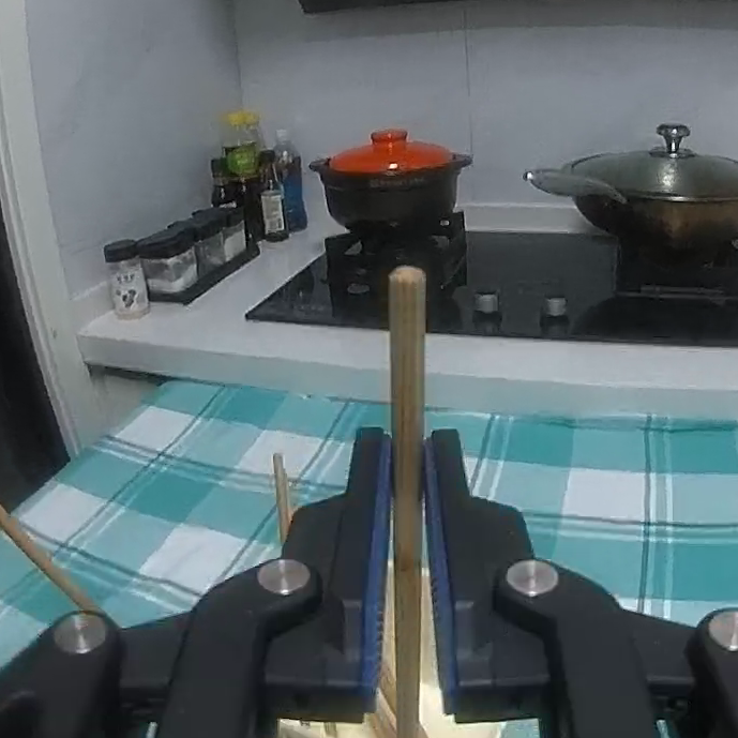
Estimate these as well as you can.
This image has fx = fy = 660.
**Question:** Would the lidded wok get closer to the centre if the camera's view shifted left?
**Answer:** no

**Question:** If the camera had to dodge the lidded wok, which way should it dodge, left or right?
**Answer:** left

